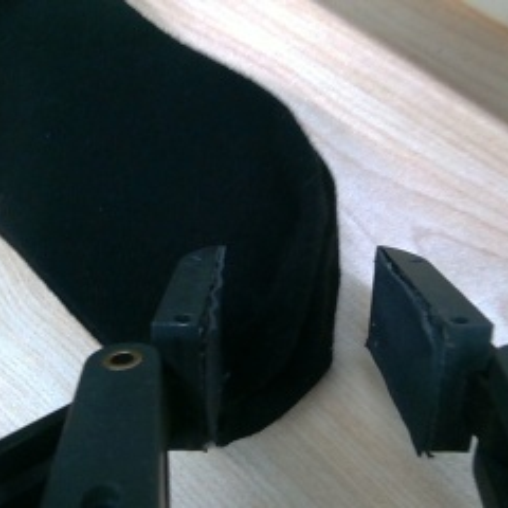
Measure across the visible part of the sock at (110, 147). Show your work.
Actual size ~ 8.3 cm
Edges: (21, 255), (191, 51)
Size in pixels = sqrt((191 - 21)**2 + (255 - 51)**2) = 266 px
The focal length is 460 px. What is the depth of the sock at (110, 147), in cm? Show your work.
Distance from the camera = focal length * actual size / size in pixels = 460 * 8.3 / 266 = 14.4 cm
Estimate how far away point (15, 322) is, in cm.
13.8
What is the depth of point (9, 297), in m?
0.140
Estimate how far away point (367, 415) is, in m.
0.119
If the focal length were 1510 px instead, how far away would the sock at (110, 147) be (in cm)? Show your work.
Distance from the camera = focal length * actual size / size in pixels = 1510 * 8.3 / 266 = 47.1 cm
